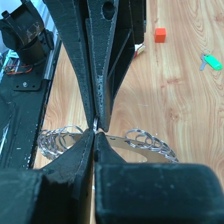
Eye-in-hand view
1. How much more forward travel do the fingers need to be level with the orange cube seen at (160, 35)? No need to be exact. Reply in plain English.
Approx. 15 in.
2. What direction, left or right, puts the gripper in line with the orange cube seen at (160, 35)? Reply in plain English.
Hmm, right.
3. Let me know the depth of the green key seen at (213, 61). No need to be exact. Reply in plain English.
Depth: 18 in.
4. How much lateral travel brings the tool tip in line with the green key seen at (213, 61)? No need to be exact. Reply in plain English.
Just about 10 in right.
